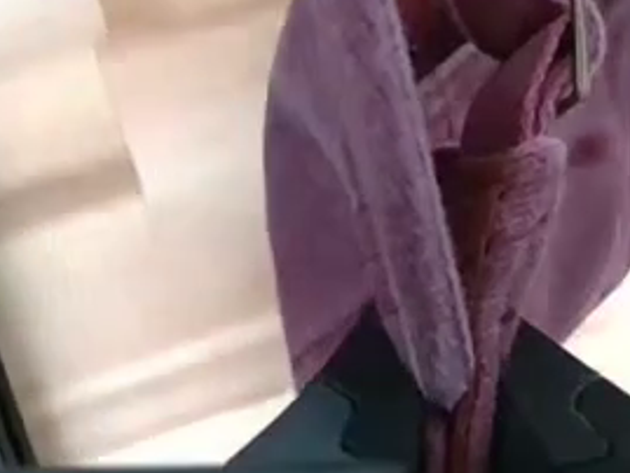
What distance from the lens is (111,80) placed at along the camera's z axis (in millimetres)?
234

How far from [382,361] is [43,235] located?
7.08 inches

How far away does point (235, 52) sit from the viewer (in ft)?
0.769

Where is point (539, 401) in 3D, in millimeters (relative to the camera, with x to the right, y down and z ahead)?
(21, 15, 70)

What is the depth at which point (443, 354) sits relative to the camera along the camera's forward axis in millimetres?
78

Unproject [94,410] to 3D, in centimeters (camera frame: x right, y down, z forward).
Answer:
(-6.6, 5.2, 23.7)

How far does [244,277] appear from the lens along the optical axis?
237 mm

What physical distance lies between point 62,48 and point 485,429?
0.199 metres

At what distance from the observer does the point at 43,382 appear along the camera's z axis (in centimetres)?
23.7

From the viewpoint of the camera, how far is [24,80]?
234 millimetres

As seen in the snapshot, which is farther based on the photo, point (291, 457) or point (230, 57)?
point (230, 57)

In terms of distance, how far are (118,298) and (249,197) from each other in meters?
0.050

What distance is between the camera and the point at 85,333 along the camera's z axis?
0.776ft

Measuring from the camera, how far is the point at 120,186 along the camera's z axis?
23.5cm

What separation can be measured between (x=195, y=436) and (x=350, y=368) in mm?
171

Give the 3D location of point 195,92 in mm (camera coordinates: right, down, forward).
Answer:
(-36, -45, 235)

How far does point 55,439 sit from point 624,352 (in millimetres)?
178

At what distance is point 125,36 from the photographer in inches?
9.21

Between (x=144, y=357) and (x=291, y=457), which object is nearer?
(x=291, y=457)
